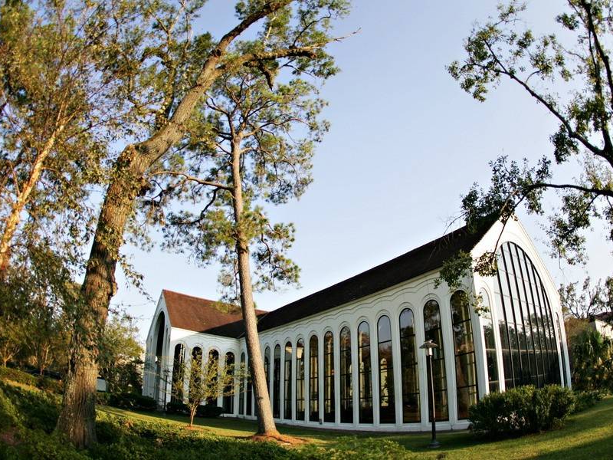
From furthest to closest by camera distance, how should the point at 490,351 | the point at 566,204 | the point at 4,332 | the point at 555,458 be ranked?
the point at 490,351
the point at 566,204
the point at 555,458
the point at 4,332

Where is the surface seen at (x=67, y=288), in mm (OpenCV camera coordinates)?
(-3899, 958, 7829)

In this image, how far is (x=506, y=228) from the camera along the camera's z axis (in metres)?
24.5

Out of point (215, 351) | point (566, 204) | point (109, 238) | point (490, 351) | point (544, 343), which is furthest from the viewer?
point (215, 351)

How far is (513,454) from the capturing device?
12.9 meters

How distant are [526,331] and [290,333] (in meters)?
16.6

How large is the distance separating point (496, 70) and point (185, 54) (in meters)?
9.31

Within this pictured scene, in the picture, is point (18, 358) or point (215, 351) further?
point (215, 351)

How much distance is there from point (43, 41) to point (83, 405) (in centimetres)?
668

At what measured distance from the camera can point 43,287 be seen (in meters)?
7.77

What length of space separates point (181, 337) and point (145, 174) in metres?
30.3

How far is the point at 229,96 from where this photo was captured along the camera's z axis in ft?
70.1

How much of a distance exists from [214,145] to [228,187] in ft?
6.19

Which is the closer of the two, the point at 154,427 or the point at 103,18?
the point at 103,18

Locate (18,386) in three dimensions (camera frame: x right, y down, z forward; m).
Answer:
(-8.64, 4.70, 14.38)

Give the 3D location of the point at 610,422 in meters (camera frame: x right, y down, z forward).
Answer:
(9.57, 6.05, 14.78)

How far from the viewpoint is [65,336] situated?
790 cm

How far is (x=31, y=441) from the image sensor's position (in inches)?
302

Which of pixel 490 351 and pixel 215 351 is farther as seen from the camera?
pixel 215 351

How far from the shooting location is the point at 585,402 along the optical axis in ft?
65.0

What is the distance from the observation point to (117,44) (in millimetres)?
10042

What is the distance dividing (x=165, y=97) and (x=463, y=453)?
12809 mm

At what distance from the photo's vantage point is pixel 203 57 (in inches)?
583
